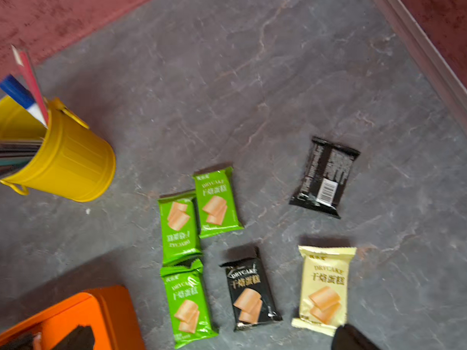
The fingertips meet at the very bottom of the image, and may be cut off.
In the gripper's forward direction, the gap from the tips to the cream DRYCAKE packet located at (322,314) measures 11.7 cm.
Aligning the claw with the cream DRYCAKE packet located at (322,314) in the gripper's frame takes 11.0 cm to the right and 12.4 cm down.
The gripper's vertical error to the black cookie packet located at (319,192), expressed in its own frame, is 3.4 cm down.
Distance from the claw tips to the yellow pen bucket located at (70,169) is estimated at 26.8 cm.
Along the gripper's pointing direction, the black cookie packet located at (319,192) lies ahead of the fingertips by 19.1 cm.
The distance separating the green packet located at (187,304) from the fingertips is 20.4 cm.
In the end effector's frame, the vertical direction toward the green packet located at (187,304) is down.
